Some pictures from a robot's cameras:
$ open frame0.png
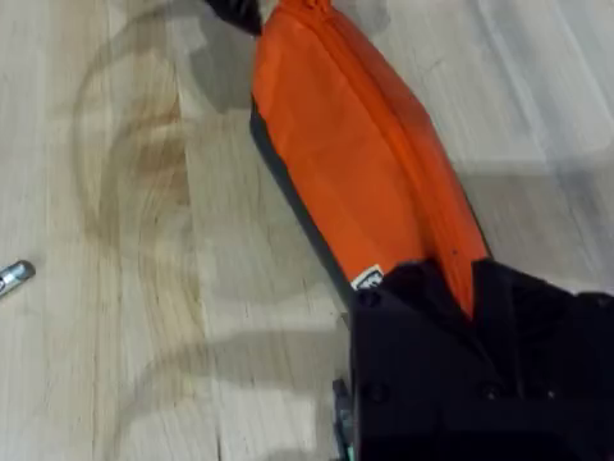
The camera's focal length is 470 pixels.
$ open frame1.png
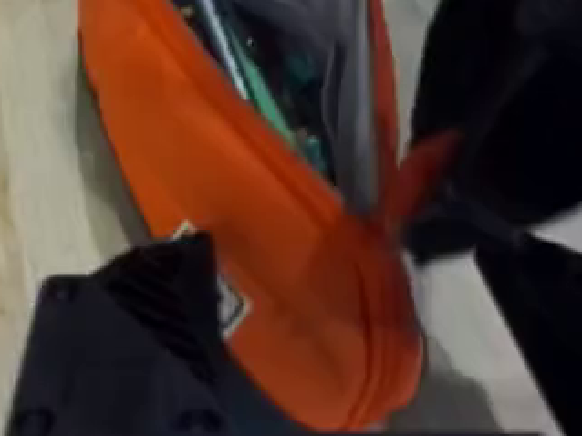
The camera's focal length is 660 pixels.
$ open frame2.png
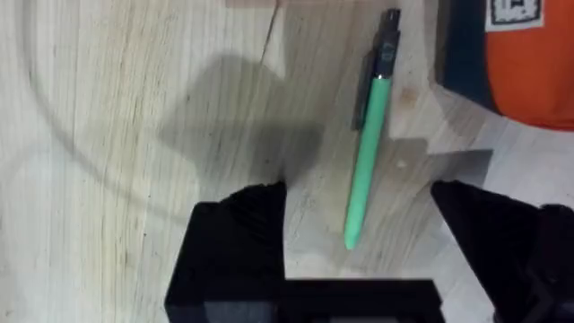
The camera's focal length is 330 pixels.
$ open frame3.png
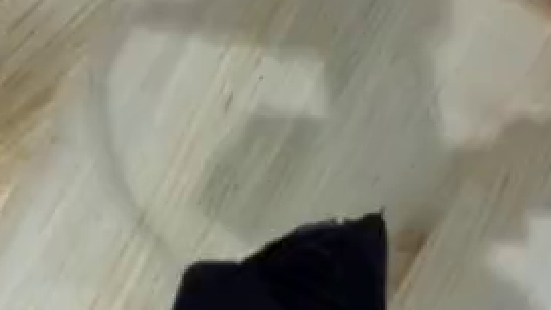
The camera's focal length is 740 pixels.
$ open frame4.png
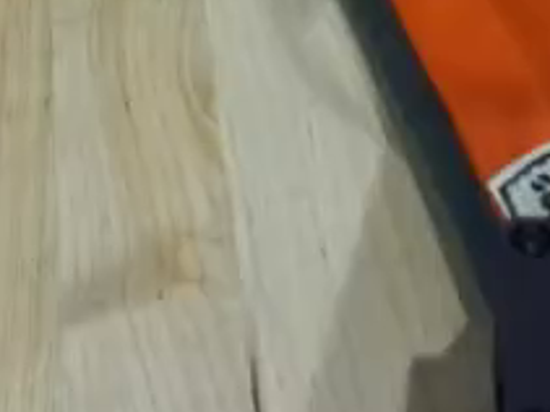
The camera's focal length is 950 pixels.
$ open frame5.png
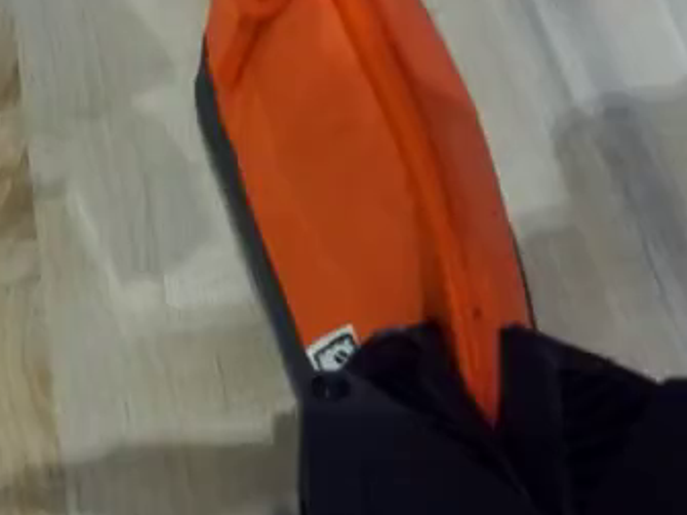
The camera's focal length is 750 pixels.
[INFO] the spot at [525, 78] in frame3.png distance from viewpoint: 43.6 centimetres
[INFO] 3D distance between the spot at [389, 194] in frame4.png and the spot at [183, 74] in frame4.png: 7.3 centimetres
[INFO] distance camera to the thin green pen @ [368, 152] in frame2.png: 19.1 centimetres
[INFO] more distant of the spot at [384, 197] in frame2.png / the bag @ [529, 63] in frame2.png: The spot at [384, 197] in frame2.png
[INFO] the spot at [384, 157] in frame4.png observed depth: 27.8 centimetres
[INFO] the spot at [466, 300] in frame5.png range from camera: 19.8 centimetres
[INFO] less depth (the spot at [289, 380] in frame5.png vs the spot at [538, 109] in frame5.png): The spot at [289, 380] in frame5.png
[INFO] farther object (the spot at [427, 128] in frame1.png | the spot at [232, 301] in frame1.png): The spot at [232, 301] in frame1.png
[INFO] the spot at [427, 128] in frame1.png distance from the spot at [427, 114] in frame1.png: 0.4 centimetres
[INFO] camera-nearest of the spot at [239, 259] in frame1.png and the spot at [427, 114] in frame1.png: The spot at [427, 114] in frame1.png
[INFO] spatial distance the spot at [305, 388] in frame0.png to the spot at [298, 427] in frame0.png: 2.0 centimetres
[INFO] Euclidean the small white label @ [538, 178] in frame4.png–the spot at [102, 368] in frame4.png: 12.5 centimetres
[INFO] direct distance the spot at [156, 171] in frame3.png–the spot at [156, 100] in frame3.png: 4.2 centimetres
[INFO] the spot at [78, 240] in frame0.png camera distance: 30.1 centimetres
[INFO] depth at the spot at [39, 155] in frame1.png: 28.1 centimetres
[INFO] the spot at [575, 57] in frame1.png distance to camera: 9.6 centimetres
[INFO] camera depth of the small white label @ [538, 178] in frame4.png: 19.2 centimetres
